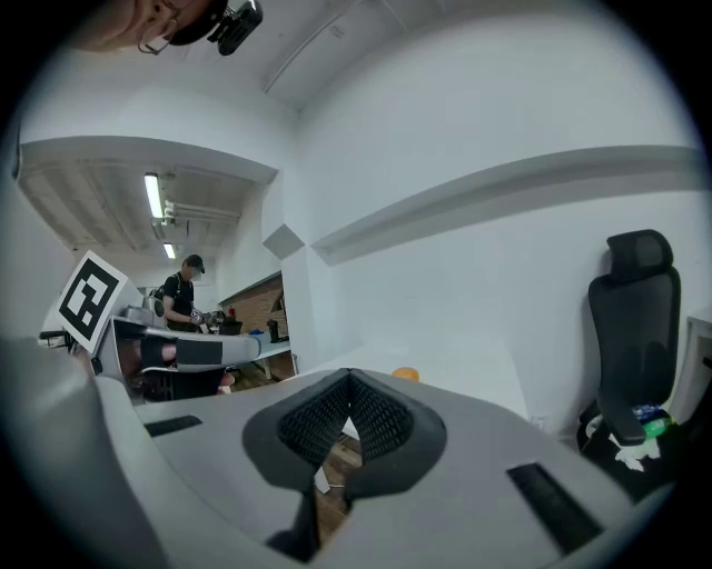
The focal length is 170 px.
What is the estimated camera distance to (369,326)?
3.315ft

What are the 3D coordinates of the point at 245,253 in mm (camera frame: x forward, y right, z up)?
(2330, -1709, 469)

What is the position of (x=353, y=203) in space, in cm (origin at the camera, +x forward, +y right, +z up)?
(86.5, -1.0, 43.7)

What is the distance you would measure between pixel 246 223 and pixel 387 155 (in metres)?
2.526

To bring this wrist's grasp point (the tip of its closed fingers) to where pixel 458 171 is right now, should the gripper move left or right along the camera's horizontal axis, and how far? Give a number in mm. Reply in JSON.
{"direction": "right", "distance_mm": 411}

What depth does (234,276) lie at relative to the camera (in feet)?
9.398

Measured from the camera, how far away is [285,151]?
3.813 ft

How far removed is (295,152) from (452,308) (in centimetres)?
170.3

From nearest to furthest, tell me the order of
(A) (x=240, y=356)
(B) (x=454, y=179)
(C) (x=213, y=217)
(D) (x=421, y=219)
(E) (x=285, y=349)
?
(A) (x=240, y=356) → (B) (x=454, y=179) → (D) (x=421, y=219) → (E) (x=285, y=349) → (C) (x=213, y=217)

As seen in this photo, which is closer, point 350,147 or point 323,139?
point 350,147

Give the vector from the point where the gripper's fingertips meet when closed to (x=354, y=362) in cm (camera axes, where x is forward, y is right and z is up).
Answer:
(66.9, 0.4, -33.3)

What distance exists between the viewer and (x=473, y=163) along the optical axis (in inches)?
18.96

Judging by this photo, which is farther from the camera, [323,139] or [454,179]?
[323,139]

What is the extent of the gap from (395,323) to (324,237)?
67.4 centimetres

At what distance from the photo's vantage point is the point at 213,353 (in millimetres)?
88

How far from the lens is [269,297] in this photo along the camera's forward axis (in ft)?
6.662

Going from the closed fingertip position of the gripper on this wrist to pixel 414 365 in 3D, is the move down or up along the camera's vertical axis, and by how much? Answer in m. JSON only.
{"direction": "down", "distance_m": 0.295}

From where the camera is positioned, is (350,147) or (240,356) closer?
(240,356)

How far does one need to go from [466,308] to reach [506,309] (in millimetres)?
173

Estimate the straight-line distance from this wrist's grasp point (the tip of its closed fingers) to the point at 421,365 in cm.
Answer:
67.6

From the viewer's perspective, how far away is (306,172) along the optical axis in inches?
45.49

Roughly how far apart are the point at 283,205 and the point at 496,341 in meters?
1.428

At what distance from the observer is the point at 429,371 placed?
0.573 meters

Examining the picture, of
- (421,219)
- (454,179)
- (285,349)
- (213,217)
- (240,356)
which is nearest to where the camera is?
(240,356)

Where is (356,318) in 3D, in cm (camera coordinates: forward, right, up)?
(107.7, 1.0, -22.4)

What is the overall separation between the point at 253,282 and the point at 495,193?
2.530 meters

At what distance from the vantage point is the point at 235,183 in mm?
2250
